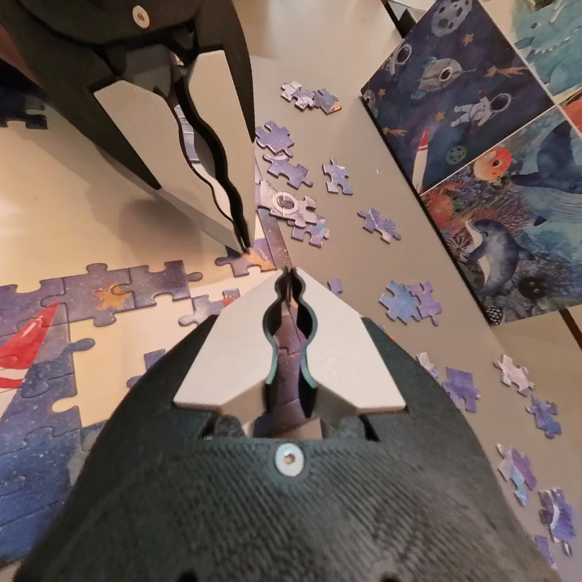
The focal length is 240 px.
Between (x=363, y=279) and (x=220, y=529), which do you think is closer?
(x=220, y=529)

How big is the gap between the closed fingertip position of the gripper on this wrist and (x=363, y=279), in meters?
0.09

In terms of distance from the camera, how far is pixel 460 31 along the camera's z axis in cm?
22.3

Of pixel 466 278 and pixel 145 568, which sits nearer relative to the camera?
pixel 145 568

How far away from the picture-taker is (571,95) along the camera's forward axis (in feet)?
0.61

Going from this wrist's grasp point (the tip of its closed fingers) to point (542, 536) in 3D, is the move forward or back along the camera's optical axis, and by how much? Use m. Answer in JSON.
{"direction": "forward", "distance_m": 0.032}

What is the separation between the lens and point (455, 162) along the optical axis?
0.24 meters

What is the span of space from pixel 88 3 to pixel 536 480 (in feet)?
1.28

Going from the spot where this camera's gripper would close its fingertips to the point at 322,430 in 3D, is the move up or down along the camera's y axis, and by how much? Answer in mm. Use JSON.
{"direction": "down", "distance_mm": 105}

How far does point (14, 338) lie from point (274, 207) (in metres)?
0.17

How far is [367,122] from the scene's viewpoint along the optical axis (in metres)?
0.28

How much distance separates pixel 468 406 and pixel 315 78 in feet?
1.20

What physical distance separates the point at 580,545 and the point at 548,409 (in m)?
0.10

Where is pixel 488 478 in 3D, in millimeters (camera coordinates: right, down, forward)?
(41, 39, 51)

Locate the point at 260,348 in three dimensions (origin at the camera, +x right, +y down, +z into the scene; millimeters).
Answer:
(-10, 19, 80)

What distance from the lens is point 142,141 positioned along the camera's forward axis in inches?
4.46

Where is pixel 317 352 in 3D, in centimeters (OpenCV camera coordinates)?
(0.9, 2.0, 7.9)

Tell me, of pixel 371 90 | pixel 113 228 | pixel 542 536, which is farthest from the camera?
pixel 371 90

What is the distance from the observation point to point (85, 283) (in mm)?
142

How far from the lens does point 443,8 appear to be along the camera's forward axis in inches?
8.98

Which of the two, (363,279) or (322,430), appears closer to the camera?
(322,430)

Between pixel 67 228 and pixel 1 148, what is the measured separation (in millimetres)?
65

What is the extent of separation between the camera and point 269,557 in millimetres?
38

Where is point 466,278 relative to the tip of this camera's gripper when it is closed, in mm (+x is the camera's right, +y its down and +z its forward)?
(180, 1, 99)

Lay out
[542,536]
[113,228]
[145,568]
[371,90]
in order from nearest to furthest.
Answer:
1. [145,568]
2. [113,228]
3. [542,536]
4. [371,90]

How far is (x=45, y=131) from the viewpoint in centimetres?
16.2

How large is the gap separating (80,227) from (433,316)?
275mm
